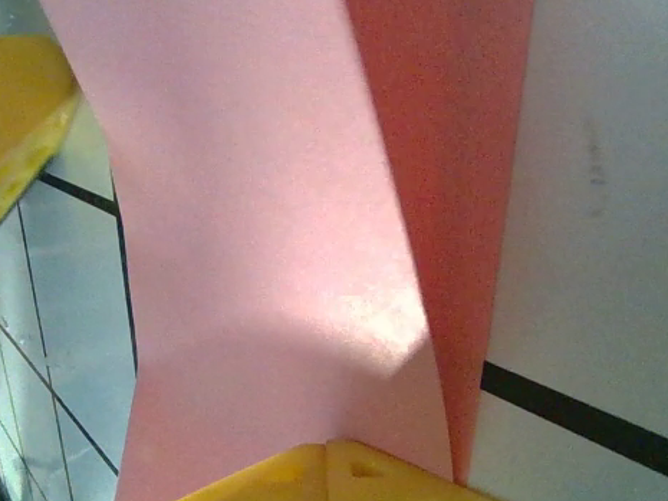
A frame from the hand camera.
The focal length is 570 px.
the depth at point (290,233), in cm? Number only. 8.4
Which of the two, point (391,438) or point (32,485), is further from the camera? point (32,485)
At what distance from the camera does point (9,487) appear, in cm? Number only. 41.7
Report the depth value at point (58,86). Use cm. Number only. 13.4
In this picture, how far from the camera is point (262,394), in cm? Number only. 10.1
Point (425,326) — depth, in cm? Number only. 7.0
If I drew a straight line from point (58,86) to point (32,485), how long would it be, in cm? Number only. 29.3
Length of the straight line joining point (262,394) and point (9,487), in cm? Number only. 42.4
